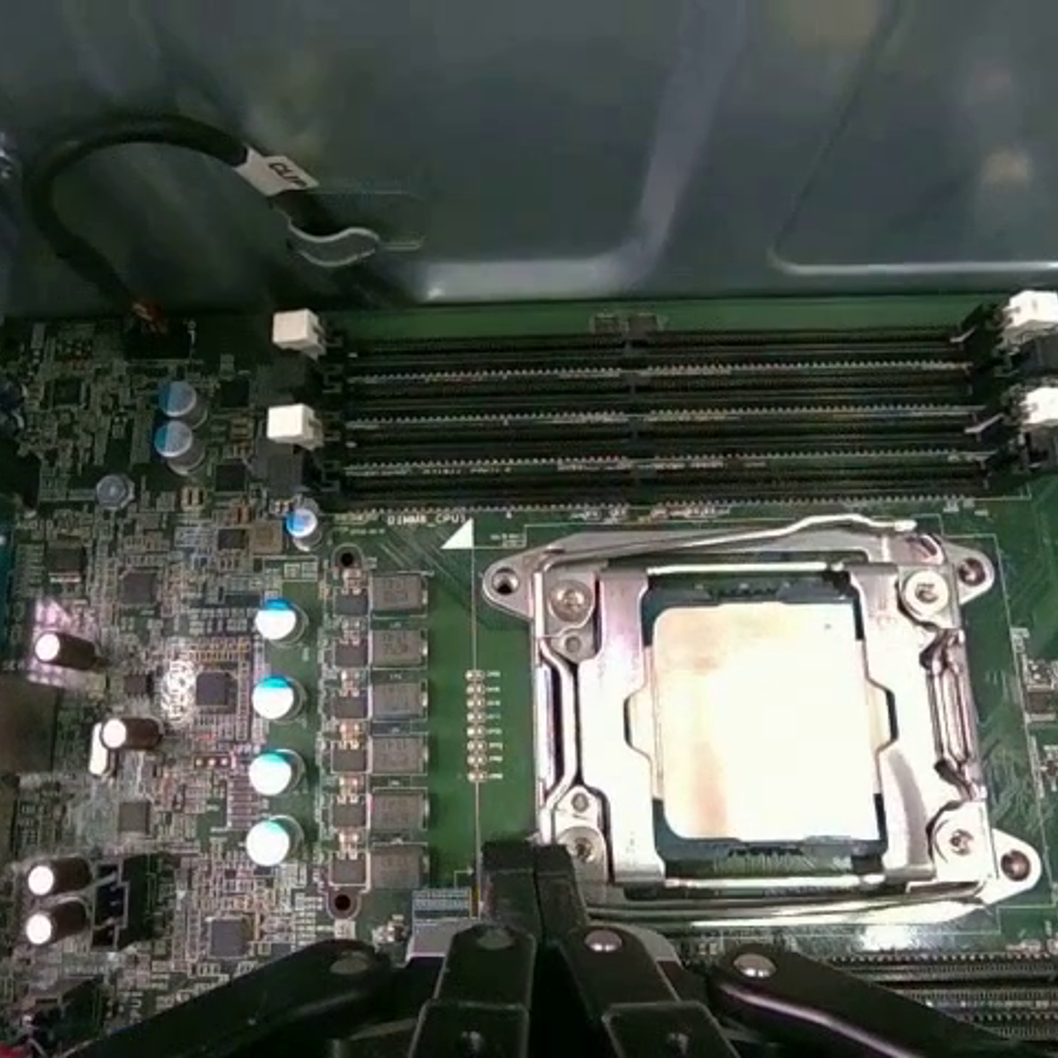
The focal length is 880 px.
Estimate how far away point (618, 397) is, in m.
0.184
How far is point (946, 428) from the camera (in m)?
0.179
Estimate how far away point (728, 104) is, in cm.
13.9
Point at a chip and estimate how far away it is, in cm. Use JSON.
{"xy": [400, 649], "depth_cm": 16.8}
